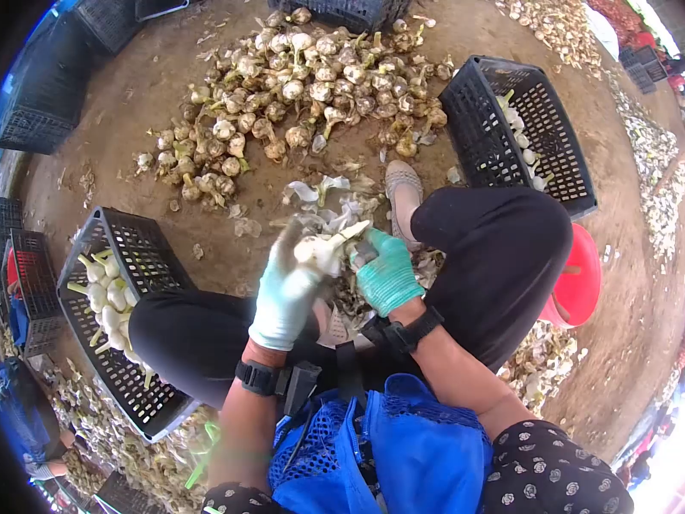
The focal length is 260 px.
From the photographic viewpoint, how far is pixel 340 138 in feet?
2.04

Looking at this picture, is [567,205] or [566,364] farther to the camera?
[566,364]

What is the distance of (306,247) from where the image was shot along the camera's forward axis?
287 millimetres

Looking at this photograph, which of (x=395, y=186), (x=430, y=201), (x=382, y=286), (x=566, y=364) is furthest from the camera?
(x=566, y=364)

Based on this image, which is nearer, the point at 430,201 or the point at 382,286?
the point at 382,286

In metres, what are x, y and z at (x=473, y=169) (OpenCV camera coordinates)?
(0.352, -0.241, 0.622)

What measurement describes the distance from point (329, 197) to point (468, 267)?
0.41m

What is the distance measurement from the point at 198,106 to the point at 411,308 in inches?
30.16

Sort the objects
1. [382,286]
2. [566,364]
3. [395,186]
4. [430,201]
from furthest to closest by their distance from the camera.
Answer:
[566,364]
[395,186]
[430,201]
[382,286]

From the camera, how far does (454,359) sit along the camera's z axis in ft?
0.82

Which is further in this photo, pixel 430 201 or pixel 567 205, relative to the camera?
pixel 567 205

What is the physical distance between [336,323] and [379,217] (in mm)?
275

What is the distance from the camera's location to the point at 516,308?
247mm

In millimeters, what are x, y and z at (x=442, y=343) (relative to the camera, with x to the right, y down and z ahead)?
(104, 92, 253)

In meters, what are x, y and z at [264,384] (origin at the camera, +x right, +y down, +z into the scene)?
(-0.088, 0.138, 0.255)

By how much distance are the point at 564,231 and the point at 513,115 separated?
0.61 m

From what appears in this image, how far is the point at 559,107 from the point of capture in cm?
45.9

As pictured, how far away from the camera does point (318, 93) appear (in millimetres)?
527

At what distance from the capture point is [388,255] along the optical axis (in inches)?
10.34

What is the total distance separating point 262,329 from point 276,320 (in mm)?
19

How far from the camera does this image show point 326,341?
19.43 inches

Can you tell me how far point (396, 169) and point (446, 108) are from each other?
0.26 meters

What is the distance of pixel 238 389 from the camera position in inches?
9.96
